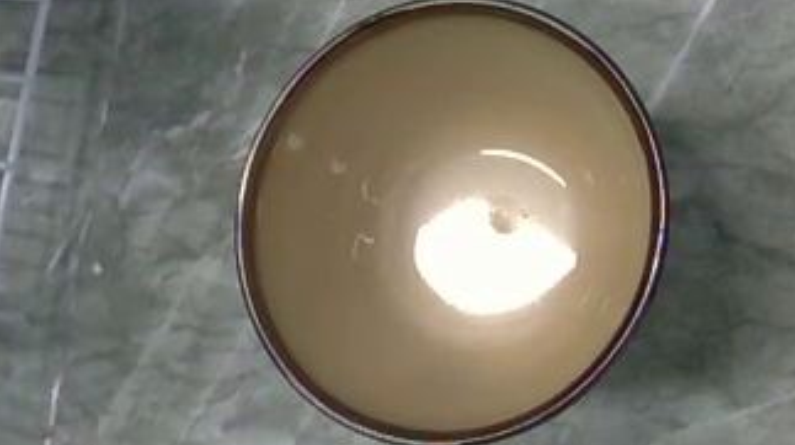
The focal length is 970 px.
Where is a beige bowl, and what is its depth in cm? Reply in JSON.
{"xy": [454, 207], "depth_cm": 28.8}
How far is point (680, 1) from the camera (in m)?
0.28
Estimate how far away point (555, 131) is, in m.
0.26
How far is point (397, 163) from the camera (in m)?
0.28
